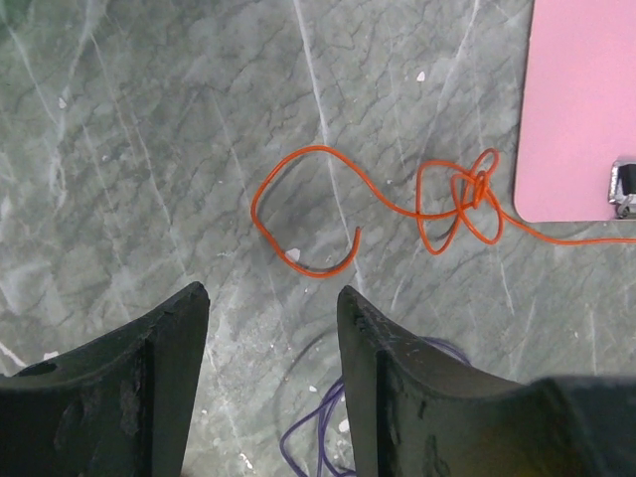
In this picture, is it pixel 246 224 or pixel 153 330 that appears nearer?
pixel 153 330

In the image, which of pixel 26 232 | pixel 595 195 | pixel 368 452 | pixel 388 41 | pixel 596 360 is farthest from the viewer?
pixel 596 360

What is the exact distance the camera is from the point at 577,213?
22.9cm

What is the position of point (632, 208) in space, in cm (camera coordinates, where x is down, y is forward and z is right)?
(-1.6, 23.1, 16.2)

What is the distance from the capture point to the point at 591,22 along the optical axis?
0.691 ft

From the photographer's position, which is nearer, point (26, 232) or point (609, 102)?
point (26, 232)

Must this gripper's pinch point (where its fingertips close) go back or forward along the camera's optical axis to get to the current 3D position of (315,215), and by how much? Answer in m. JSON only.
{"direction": "forward", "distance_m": 0.044}

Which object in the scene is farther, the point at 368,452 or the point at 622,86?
the point at 622,86

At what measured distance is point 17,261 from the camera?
0.16 metres

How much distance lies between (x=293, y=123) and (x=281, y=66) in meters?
0.02

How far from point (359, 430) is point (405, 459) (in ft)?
0.14

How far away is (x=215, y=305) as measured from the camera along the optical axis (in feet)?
0.62

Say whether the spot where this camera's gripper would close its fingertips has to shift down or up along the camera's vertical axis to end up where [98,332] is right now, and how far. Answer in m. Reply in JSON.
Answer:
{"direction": "down", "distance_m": 0.022}

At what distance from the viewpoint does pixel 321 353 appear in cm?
20.7

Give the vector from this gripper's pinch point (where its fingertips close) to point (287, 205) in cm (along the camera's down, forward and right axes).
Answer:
(-3.3, 4.0, 0.3)

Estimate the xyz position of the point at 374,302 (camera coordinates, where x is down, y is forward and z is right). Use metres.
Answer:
(0.031, 0.210, 0.027)

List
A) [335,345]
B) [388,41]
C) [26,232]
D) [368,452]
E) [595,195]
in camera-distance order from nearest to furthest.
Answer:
[368,452] → [26,232] → [388,41] → [335,345] → [595,195]

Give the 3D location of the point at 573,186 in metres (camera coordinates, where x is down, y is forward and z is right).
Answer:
(-0.026, 0.225, 0.129)

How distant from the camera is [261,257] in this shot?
0.622 feet

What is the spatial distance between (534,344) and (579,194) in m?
0.08

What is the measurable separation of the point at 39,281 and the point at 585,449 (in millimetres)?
187

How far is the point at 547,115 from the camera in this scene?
8.41 inches

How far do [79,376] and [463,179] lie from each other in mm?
186

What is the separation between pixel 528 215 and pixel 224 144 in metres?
0.15

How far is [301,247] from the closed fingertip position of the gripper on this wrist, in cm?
4.8

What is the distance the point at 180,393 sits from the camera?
0.365 feet

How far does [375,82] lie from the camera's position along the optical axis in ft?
0.62
